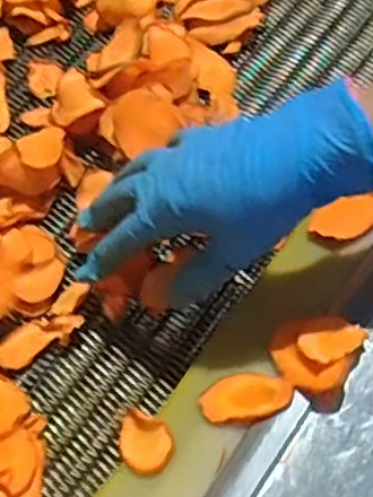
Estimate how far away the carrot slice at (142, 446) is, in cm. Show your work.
Edges: (139, 410), (139, 475)
Actual span ≈ 3.6 cm
Apparent span = 475 - 410 = 65 px
Focal length ≈ 700 px
Distance from the camera = focal length · actual span / apparent span = 700 · 3.6 / 65 = 38.8 cm
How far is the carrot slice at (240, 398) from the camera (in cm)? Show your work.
Edges: (198, 399), (293, 395)
Actual span ≈ 5.2 cm
Apparent span = √((293 - 198)² + (399 - 395)²) = 95 px
Distance from the camera = focal length · actual span / apparent span = 700 · 5.2 / 95 = 38.3 cm
